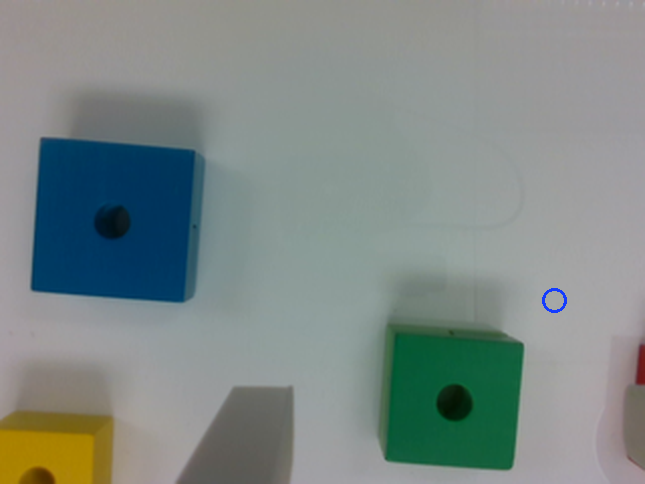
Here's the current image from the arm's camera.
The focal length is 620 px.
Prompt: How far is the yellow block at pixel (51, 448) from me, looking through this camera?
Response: I'd estimate 27.4cm.

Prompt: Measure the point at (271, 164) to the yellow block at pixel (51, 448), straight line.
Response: Estimated: 16.1cm.

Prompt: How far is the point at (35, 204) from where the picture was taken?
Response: Close to 26.8cm.

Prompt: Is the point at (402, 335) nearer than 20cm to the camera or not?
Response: no

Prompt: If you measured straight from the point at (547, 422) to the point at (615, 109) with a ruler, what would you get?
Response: Close to 15.5cm.

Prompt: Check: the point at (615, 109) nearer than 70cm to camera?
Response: yes

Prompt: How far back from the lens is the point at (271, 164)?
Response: 29.8cm from the camera.

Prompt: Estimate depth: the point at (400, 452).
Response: Looks like 27.5cm.

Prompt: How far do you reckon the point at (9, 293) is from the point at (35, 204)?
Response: ~5.7cm

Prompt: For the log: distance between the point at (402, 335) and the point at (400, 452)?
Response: Around 5.2cm.

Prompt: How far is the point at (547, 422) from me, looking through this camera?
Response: Maybe 30.4cm.

